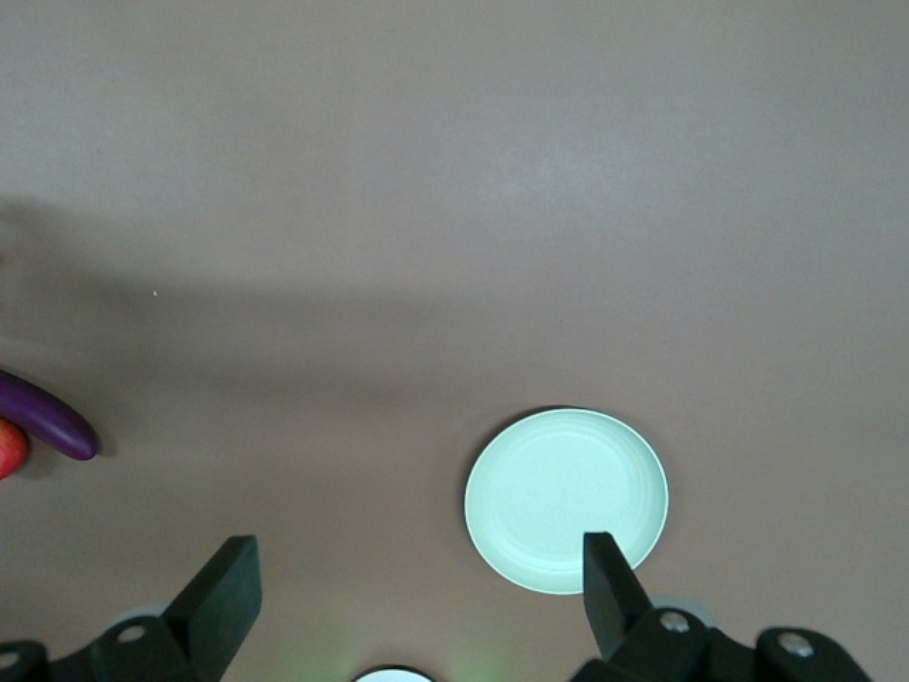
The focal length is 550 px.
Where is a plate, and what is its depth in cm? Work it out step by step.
Pixel: (570, 472)
Edge pixels: (473, 539), (658, 458)
Apparent size = √((658 − 473)² + (539 − 458)²) = 202 px
Real size ≈ 22.6 cm
Distance from the camera = focal length × real size / apparent size = 550 × 22.6 / 202 = 61.5 cm
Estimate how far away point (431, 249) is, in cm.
57.9
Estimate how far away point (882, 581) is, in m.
0.643
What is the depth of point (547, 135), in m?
0.551
